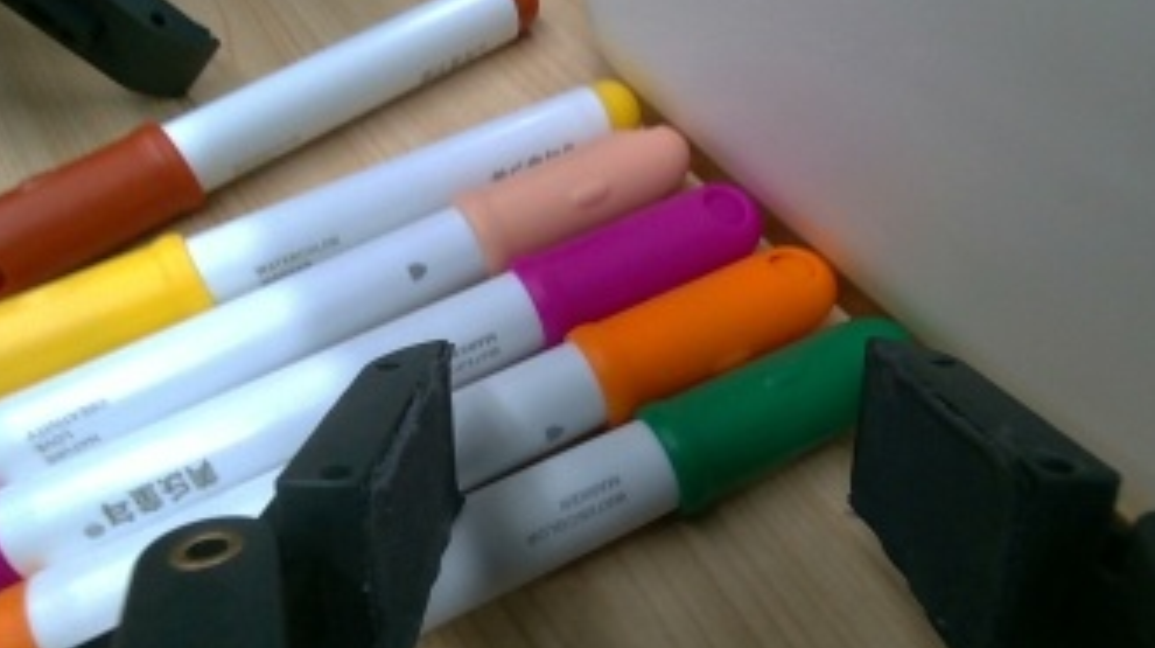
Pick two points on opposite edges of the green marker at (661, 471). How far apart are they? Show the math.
Physical span ~ 1.5 cm
Endpoints: (638, 418), (680, 514)
Span in the image = sqrt((680 - 638)**2 + (514 - 418)**2) = 105 px
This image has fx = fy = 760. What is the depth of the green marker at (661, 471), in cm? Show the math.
Distance = focal length * physical span / span in the image = 760 * 1.5 / 105 = 10.9 cm
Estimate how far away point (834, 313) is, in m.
0.135
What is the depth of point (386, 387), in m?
0.080
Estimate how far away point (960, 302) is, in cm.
11.1
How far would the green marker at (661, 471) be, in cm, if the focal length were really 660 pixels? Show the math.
Distance = focal length * physical span / span in the image = 660 * 1.5 / 105 = 9.4 cm
